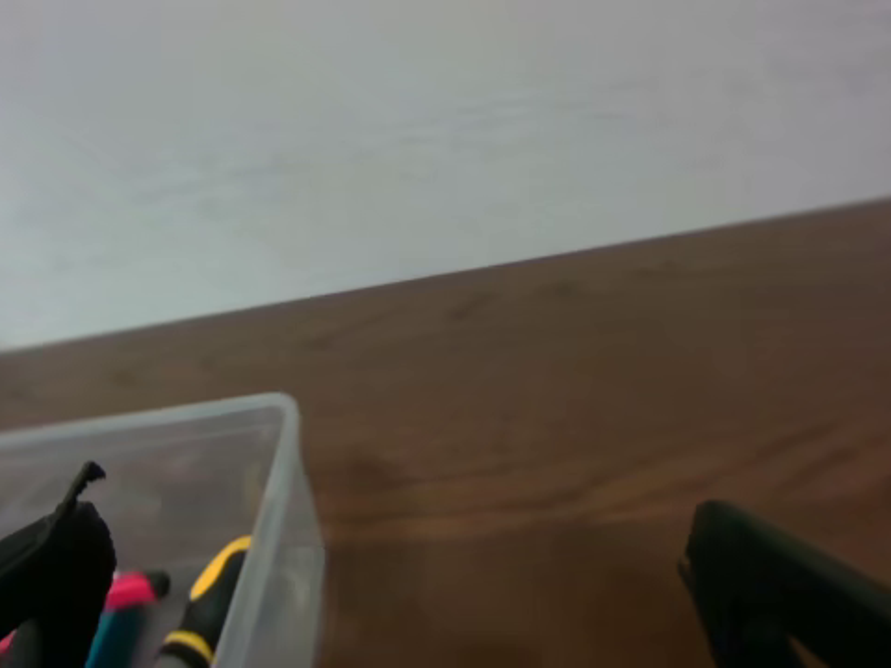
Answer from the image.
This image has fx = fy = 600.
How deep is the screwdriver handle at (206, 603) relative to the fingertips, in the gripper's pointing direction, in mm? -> ~127 mm
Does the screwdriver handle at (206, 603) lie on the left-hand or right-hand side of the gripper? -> left
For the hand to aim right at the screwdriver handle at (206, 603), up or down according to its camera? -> down
